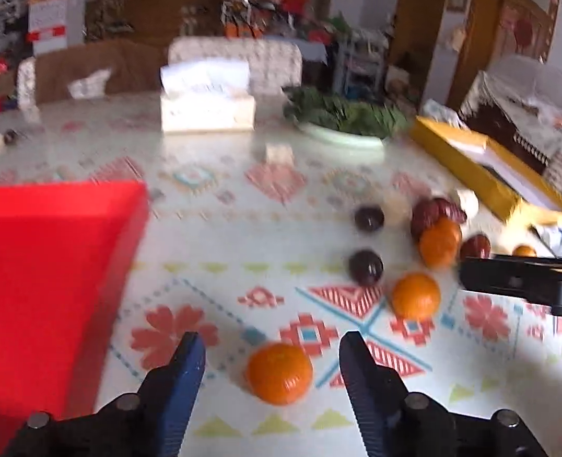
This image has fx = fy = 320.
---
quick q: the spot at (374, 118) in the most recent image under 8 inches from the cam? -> No
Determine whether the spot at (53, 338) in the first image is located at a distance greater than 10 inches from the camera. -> No
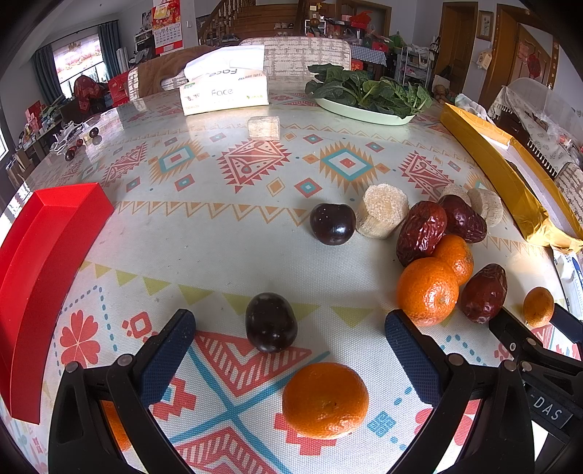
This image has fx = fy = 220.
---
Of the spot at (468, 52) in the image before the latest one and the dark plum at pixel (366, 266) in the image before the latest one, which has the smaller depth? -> The dark plum at pixel (366, 266) in the image before the latest one
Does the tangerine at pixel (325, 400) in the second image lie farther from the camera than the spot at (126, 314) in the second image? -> No
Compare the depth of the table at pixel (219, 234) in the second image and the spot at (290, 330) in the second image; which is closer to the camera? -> The spot at (290, 330) in the second image
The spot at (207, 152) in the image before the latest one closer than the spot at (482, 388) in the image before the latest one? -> No
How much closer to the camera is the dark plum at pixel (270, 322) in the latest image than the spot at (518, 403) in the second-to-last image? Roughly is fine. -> 3 inches
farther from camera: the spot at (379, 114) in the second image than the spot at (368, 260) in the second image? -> Yes
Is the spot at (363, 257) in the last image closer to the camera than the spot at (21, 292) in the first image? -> Yes
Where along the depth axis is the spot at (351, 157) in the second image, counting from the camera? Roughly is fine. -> 8 inches
